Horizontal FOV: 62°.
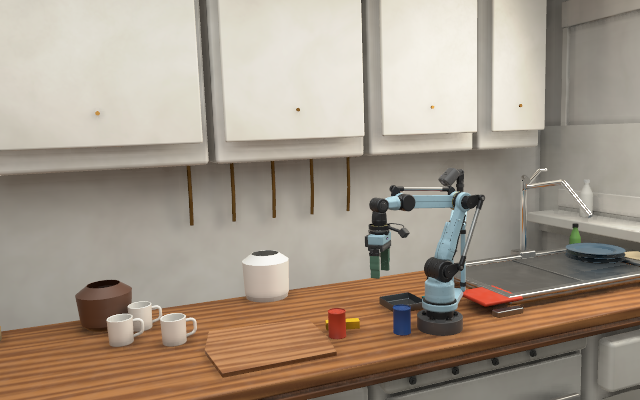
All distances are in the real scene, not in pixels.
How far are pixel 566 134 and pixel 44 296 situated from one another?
10.192 feet

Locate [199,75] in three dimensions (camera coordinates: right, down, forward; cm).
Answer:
(-54.7, -56.5, 240.8)

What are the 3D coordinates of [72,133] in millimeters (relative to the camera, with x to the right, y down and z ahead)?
(-1013, -272, 2173)

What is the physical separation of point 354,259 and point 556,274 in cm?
115.1

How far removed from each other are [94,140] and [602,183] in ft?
9.042

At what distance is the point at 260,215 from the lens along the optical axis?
114.18 inches

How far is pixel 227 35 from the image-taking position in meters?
2.356

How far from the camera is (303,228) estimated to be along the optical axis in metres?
2.999

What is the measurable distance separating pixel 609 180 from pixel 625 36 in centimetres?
80.3

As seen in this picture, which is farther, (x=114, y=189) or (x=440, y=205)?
(x=114, y=189)

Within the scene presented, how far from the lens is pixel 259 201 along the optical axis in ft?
9.482

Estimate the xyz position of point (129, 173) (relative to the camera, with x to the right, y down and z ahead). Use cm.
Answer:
(-94.6, -13.2, 263.5)

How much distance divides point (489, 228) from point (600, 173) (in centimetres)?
72.9

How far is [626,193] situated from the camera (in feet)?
9.759

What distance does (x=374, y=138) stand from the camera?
2757mm

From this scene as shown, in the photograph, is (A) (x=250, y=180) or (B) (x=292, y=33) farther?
(A) (x=250, y=180)

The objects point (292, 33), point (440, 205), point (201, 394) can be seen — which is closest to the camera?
point (201, 394)

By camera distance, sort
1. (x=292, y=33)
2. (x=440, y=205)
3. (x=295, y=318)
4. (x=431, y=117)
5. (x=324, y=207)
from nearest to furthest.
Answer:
(x=440, y=205), (x=295, y=318), (x=292, y=33), (x=431, y=117), (x=324, y=207)

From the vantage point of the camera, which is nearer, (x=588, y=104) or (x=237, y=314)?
(x=237, y=314)

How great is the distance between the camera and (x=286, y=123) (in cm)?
249.5

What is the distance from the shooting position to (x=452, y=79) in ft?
9.178

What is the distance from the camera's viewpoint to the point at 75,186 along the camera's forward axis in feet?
8.376

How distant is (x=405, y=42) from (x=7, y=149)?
1861mm
